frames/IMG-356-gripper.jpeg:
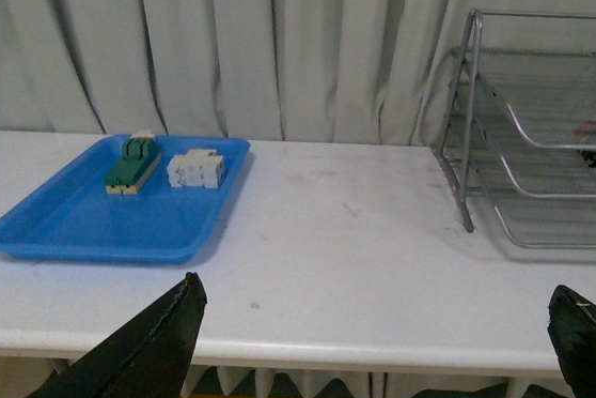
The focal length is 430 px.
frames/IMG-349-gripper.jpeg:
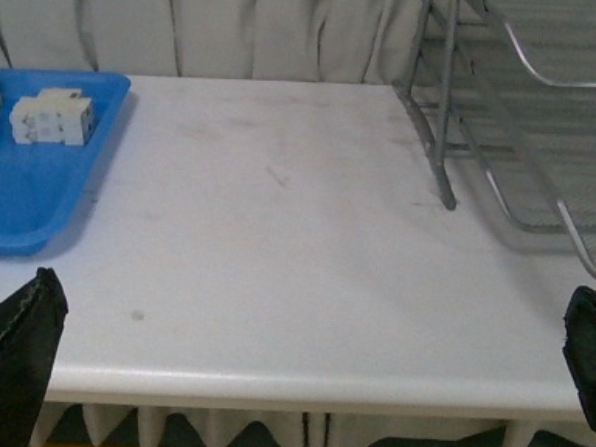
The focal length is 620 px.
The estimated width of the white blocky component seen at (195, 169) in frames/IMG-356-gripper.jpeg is 8.6 centimeters.
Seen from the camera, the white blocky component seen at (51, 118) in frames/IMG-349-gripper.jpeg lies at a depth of 65.3 centimeters.
